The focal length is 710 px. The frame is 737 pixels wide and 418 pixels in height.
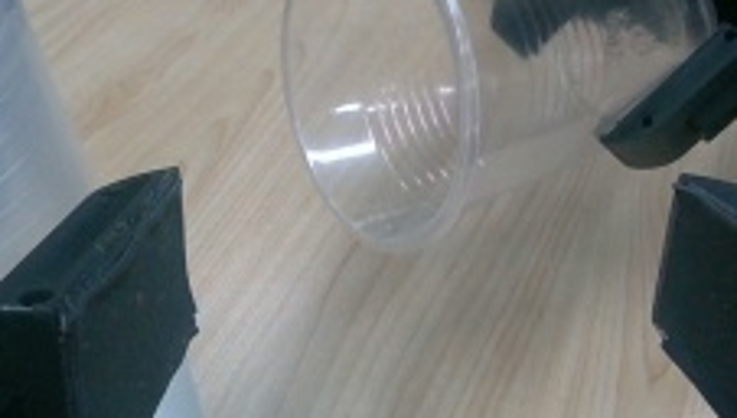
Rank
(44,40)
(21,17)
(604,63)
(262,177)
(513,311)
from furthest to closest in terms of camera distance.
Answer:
(44,40) > (262,177) > (513,311) > (604,63) > (21,17)

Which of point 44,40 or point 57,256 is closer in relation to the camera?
point 57,256

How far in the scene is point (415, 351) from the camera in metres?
0.270

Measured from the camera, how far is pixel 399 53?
0.569 feet

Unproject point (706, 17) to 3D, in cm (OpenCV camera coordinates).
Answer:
(8.3, -4.7, 17.4)

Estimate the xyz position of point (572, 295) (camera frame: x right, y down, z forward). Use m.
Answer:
(0.083, 0.035, 0.291)

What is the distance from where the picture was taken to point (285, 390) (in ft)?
0.839

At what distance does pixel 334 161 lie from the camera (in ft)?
0.579

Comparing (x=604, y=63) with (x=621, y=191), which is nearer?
(x=604, y=63)

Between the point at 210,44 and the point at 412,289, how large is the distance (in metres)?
0.205

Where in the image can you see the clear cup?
(451, 76)

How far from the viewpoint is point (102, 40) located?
1.328ft

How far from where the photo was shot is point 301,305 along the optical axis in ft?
0.925

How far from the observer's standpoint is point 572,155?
16.7 cm

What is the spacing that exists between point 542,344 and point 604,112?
0.435 ft

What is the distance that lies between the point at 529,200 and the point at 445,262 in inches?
2.26

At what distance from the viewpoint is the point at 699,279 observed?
9.3 cm

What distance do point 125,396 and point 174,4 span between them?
0.397 meters
